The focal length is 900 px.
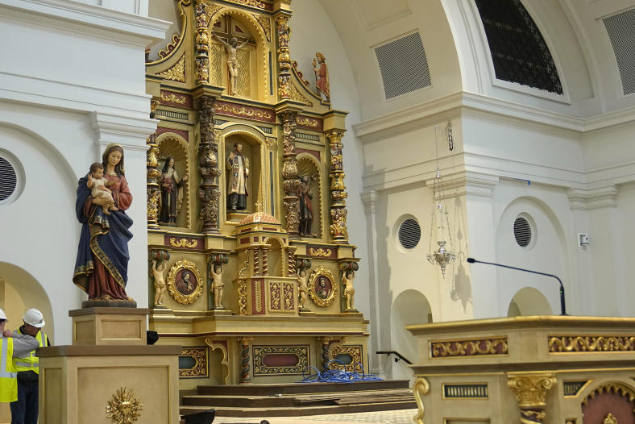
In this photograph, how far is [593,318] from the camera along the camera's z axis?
4844mm

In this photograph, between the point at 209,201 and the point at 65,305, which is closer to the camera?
the point at 65,305

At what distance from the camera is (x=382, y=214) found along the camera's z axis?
18.3 m

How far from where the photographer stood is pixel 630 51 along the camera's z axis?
18358mm

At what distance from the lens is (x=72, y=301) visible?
39.0 feet

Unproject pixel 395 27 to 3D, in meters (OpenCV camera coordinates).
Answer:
(1.54, -3.66, 17.84)

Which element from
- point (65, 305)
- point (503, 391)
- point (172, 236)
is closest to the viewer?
point (503, 391)

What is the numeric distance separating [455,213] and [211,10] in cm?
581

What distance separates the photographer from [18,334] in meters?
9.32

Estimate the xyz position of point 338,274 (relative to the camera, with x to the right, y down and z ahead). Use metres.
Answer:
(0.40, 1.18, 17.06)

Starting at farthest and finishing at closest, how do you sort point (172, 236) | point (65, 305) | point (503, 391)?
1. point (172, 236)
2. point (65, 305)
3. point (503, 391)

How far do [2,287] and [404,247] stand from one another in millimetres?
7589

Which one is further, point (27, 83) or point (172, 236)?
point (172, 236)

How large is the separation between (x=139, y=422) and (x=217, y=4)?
959cm

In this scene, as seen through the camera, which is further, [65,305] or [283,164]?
[283,164]

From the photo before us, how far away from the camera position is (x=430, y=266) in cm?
1724

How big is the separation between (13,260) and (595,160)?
1233 centimetres

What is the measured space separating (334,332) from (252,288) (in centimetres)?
169

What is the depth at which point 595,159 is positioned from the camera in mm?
18942

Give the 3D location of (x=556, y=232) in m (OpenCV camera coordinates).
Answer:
(4.98, 0.43, 18.79)

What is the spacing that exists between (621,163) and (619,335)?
14209 millimetres

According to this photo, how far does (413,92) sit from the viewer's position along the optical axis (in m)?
17.9

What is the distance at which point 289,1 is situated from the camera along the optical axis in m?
17.1
